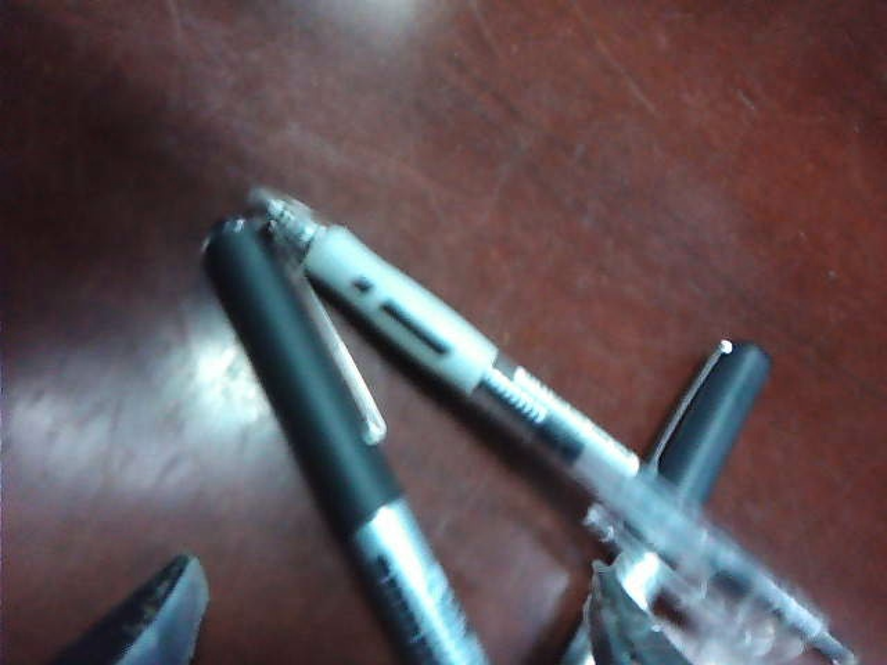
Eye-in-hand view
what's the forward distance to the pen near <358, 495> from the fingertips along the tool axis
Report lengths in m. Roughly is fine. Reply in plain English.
Close to 0.01 m.
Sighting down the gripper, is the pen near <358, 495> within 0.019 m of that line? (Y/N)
Y
